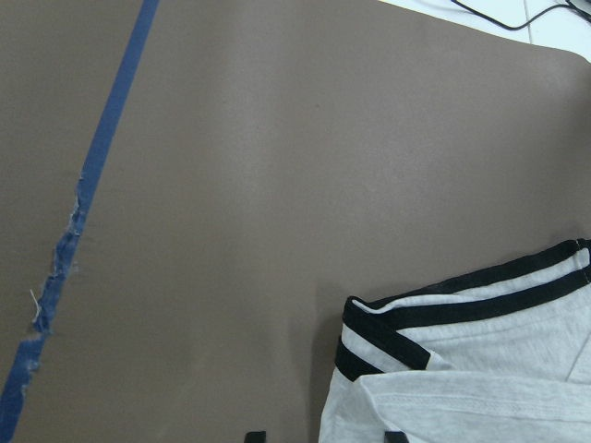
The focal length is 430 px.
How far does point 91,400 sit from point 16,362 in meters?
0.04

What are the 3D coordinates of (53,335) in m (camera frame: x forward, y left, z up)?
(0.202, 0.115, -0.053)

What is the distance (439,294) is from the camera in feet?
0.84

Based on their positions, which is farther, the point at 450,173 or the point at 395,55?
the point at 395,55

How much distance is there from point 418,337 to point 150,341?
5.72 inches

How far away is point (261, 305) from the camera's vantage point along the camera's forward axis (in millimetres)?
231

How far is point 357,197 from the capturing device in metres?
0.27

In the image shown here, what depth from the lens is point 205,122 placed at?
0.26m

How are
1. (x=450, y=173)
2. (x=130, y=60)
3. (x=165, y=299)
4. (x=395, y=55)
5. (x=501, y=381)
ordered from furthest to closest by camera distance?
(x=395, y=55)
(x=450, y=173)
(x=130, y=60)
(x=501, y=381)
(x=165, y=299)

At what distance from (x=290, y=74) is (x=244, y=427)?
0.22 m

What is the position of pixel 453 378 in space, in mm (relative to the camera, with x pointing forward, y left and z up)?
(232, -85, -84)

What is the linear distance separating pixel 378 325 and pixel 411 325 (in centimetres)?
3.0

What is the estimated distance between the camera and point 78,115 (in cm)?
24.6

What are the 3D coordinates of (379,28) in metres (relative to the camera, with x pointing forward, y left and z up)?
(0.330, -0.064, 0.151)

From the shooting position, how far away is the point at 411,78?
1.045 ft

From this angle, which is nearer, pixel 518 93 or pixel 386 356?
pixel 386 356

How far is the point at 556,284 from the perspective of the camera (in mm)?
279

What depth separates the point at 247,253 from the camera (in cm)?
23.9

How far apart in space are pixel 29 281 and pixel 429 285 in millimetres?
216

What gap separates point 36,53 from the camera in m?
0.25

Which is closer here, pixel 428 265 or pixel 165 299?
pixel 165 299

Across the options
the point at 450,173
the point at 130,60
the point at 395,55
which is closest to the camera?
the point at 130,60

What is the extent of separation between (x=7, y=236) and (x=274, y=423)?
162mm
